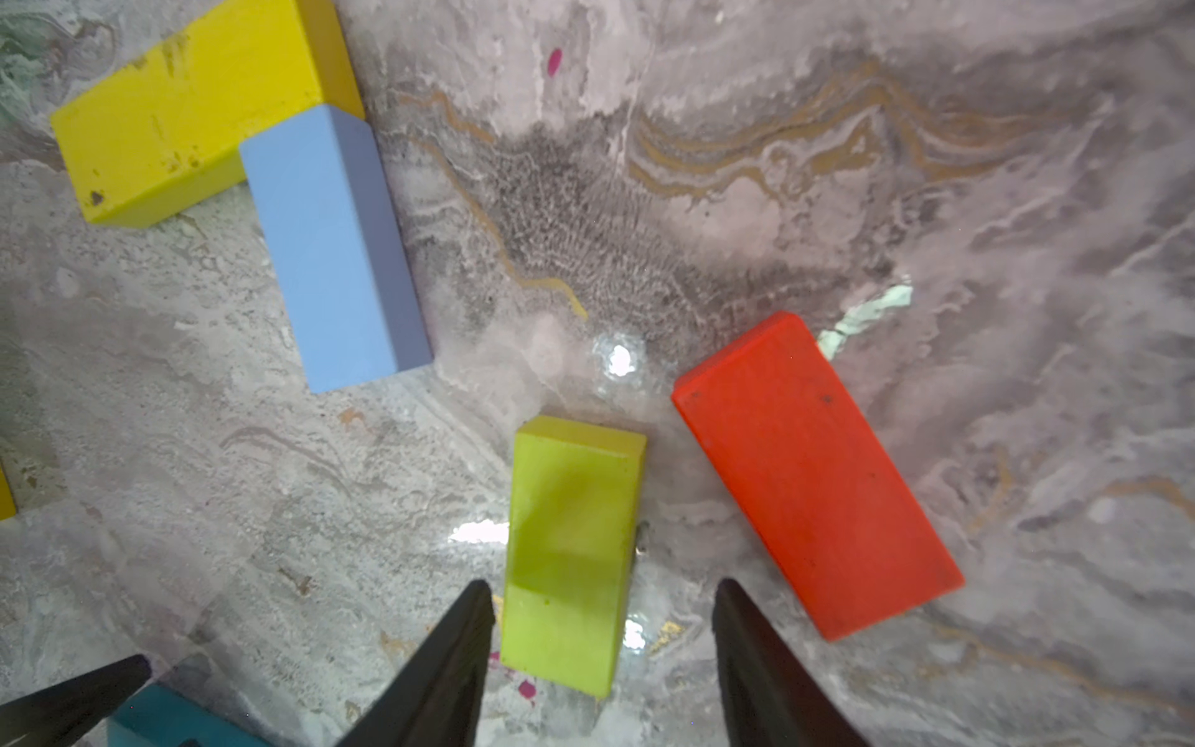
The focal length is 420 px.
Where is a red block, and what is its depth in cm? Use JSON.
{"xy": [769, 411], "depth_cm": 8.5}
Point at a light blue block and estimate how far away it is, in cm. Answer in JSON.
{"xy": [313, 162], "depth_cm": 9.8}
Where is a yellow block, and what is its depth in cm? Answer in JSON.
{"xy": [151, 133], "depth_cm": 10.9}
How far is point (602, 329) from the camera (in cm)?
10.5
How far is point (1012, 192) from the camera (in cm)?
8.1
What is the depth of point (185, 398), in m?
0.141
